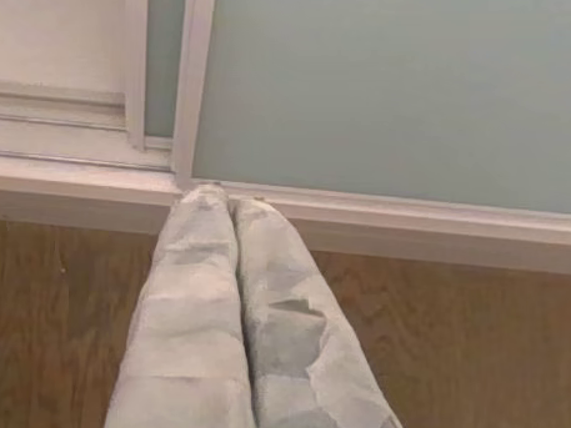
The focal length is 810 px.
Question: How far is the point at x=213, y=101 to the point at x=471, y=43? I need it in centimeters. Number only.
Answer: 18.3

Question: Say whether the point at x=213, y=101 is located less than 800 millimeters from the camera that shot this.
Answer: yes

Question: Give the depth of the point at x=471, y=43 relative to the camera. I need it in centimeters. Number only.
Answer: 57.1

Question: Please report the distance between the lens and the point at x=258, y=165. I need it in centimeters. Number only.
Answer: 68.6

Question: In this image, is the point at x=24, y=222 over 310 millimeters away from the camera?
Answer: yes

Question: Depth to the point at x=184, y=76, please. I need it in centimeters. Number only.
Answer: 58.6

